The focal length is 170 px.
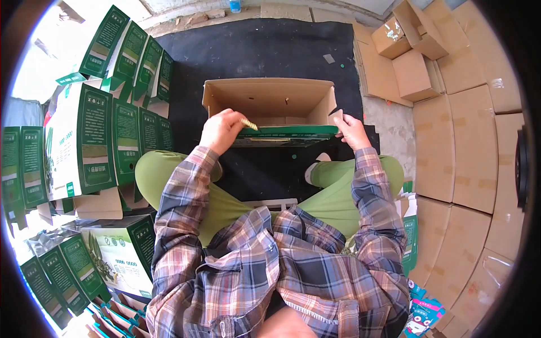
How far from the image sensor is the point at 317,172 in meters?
0.619

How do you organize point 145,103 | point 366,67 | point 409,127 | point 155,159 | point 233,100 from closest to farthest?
1. point 155,159
2. point 233,100
3. point 145,103
4. point 366,67
5. point 409,127

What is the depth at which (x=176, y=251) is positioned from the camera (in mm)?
249

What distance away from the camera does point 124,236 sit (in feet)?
1.073

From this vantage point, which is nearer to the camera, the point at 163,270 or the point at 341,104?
the point at 163,270

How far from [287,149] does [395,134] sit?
656 millimetres

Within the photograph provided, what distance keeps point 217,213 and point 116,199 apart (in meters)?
0.292

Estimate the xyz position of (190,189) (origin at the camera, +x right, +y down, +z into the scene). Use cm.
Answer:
(-14.7, 4.1, 31.6)

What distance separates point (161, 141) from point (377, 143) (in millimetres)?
1029

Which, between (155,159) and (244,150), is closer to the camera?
(155,159)

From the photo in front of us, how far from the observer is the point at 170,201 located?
297 mm

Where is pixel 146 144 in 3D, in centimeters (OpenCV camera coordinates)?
(-42.6, -8.3, 50.5)

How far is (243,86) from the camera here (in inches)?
17.43

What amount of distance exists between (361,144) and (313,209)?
210 millimetres

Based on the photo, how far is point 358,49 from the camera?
0.668 metres

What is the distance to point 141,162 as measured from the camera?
0.324m

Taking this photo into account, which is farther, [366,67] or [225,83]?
[366,67]

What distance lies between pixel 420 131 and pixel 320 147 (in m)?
0.703

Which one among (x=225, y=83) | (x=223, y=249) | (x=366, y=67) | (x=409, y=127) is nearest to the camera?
(x=223, y=249)

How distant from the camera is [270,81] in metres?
0.441

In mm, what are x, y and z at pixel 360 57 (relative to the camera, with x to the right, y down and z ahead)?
(503, -586, 672)

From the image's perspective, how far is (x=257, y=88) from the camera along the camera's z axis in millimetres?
457

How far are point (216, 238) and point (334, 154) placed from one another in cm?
61.9
